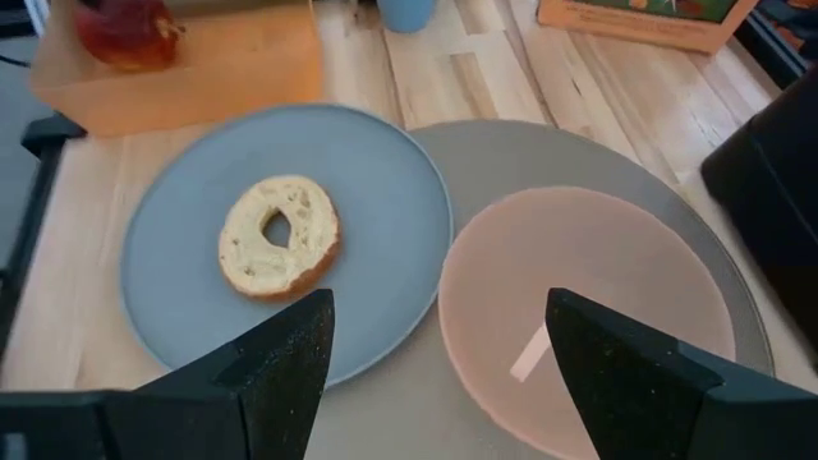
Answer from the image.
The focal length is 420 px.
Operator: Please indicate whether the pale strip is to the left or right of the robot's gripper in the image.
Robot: right
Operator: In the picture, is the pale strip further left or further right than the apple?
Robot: right
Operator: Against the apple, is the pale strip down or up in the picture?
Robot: down
